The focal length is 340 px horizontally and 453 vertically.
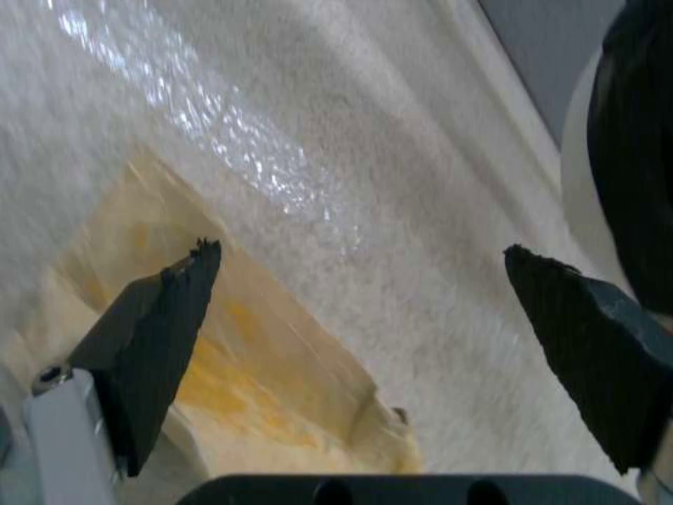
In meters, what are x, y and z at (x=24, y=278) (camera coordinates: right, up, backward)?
(-0.124, -0.008, -0.135)

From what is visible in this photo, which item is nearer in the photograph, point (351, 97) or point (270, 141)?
point (270, 141)

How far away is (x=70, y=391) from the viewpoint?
0.063m

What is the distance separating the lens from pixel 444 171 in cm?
39.0

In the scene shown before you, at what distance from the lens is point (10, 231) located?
135 mm

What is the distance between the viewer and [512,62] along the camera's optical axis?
2.239 feet

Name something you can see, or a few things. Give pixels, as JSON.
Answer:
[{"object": "crumpled brown paper wrapper", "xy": [281, 379]}]

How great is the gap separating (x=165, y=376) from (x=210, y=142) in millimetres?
141

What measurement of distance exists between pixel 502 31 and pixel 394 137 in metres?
0.466

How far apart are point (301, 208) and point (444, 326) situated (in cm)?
16.4

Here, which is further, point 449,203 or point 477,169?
point 477,169

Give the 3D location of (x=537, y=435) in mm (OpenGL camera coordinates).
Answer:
(224, -154, -380)

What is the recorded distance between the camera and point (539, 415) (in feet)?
1.293

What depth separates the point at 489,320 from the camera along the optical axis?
372mm

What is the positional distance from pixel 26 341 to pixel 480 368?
13.32 inches

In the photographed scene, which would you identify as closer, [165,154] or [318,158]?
[165,154]

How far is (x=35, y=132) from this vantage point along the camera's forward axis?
14.8cm

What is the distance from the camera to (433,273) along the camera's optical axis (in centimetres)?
32.5
